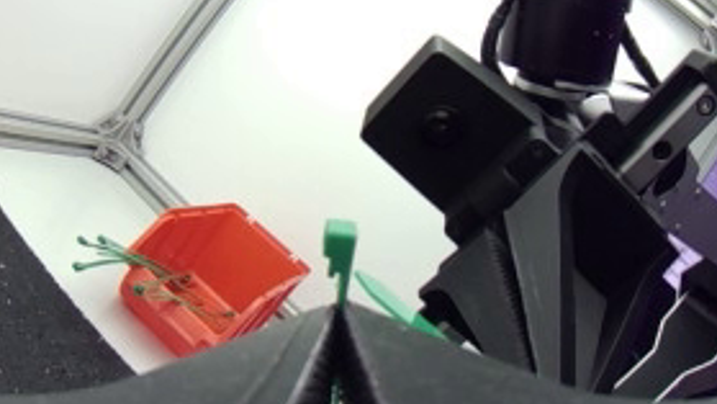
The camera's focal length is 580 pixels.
Query: What's the distance to the surface at <512, 271> from the camera position?
Result: It's roughly 16.0 cm from the lens.
Query: Which lies at a shorter distance from the camera: the surface at <19, 333> or the surface at <106, 24>?
Result: The surface at <19, 333> sits closer.
Query: The surface at <612, 104> nearer to the lens than the surface at <301, 268>? True or false?
Result: True
Query: Compute the depth of the surface at <237, 50> in camera coordinates.
Result: Depth: 91.7 cm.
